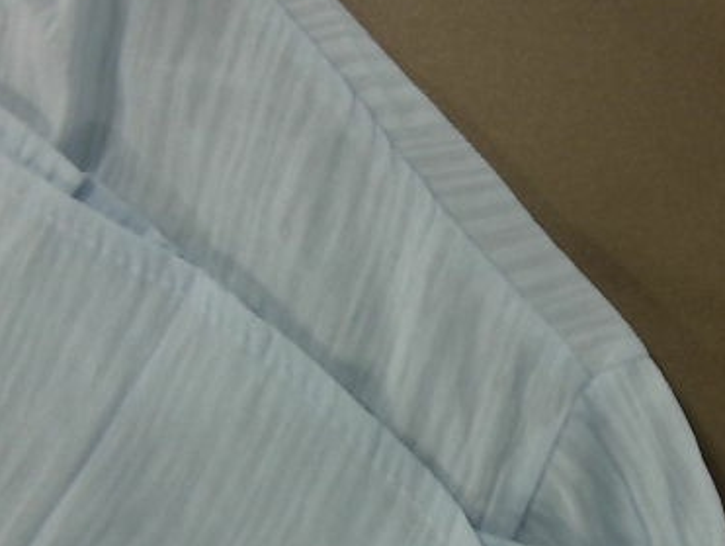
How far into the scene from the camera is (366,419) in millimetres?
179

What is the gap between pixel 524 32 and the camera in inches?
6.98

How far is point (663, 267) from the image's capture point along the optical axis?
0.165 meters

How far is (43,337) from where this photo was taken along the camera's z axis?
0.203m

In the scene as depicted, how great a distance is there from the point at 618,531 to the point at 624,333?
1.45 inches

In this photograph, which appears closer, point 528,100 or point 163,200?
point 528,100

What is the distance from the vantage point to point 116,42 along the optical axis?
204 millimetres

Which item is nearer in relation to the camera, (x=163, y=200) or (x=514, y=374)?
(x=514, y=374)

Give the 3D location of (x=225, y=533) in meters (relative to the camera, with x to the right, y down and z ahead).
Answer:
(-0.028, 0.053, 0.186)

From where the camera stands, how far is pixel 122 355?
0.647 feet

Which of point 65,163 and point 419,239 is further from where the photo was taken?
point 65,163

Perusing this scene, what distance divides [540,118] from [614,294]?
3.7 centimetres

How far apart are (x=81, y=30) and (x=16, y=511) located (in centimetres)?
10.4

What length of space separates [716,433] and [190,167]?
11.9 centimetres

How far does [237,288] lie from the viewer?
0.191 metres

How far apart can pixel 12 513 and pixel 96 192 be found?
7.1 centimetres

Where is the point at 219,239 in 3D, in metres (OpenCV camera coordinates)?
(-0.029, -0.007, 0.193)

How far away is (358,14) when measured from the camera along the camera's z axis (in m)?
0.188

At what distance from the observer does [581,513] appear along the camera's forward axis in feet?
0.536

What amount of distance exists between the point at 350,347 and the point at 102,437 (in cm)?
5.8

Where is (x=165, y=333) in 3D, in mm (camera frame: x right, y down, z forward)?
(-41, 13, 195)
